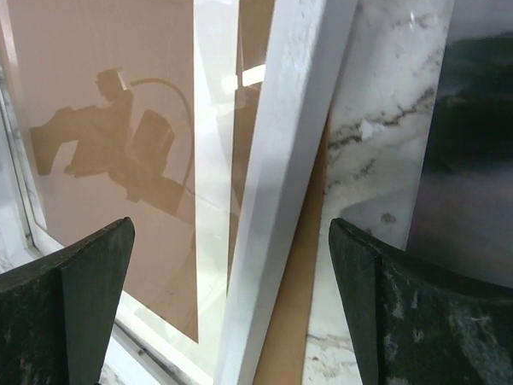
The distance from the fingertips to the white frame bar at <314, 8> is 0.09 m.
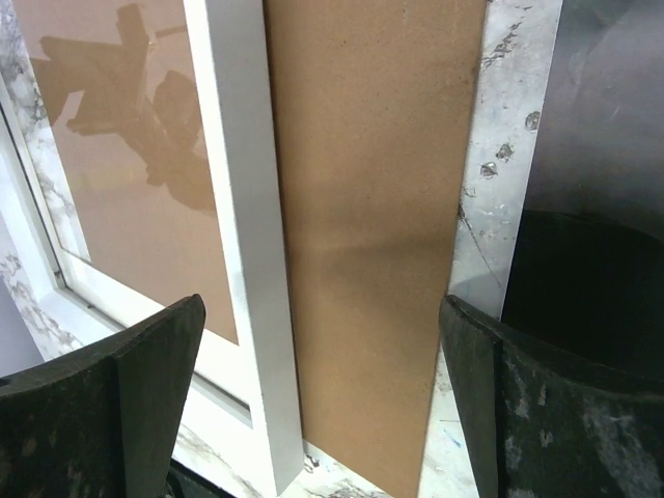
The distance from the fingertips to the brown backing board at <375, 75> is 0.08 m.
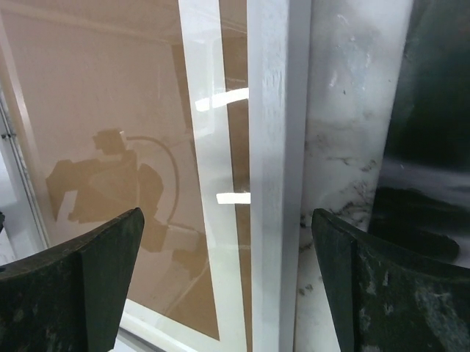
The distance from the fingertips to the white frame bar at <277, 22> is 0.09 m.
